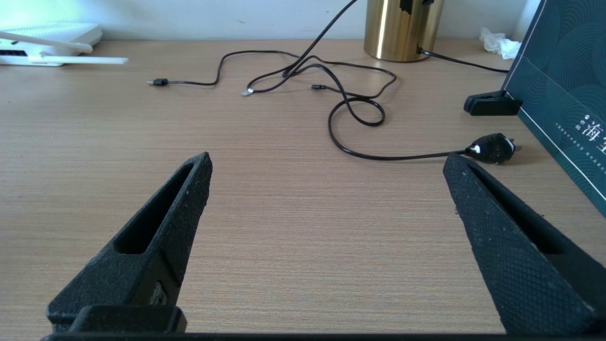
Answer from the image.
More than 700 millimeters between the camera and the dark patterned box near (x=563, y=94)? No
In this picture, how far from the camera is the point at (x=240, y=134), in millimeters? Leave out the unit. 352
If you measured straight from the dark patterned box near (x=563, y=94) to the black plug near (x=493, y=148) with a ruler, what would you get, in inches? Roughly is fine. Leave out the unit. 4
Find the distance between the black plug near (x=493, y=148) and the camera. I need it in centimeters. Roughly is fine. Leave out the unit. 30
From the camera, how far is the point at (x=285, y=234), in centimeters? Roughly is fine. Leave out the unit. 25
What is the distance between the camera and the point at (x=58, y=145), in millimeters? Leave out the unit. 345
